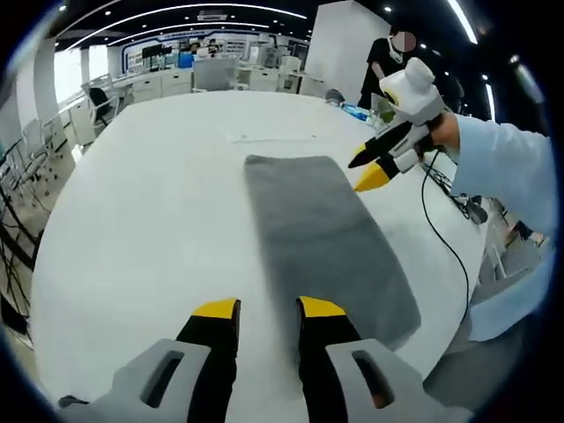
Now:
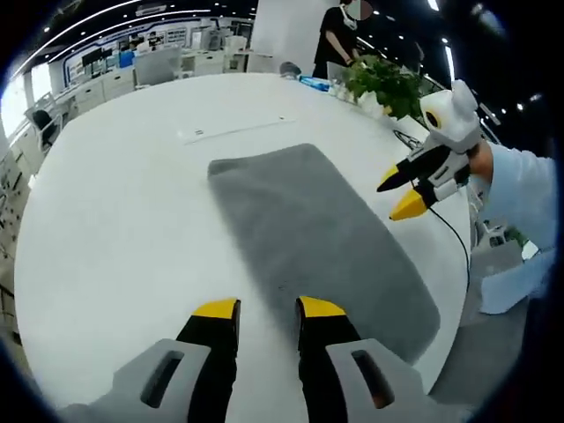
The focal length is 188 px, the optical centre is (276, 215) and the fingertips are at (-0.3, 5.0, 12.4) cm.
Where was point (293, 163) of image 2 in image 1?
[311, 167]
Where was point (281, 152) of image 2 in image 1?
[304, 159]
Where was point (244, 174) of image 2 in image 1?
[271, 170]
